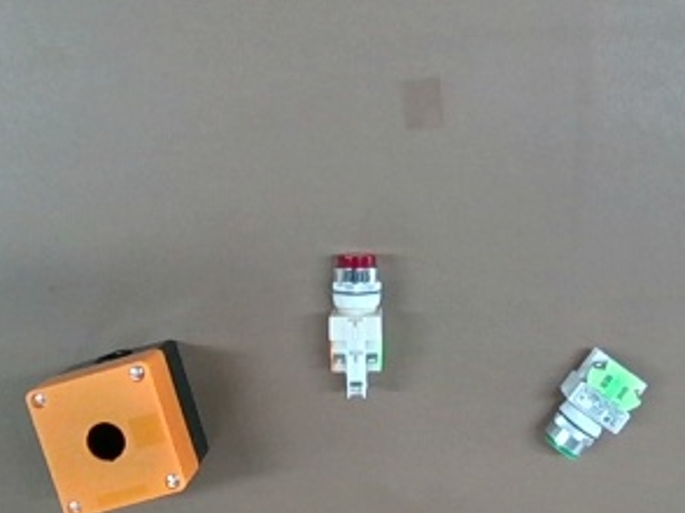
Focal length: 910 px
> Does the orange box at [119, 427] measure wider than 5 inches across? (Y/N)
N
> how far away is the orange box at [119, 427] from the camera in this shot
0.498 metres
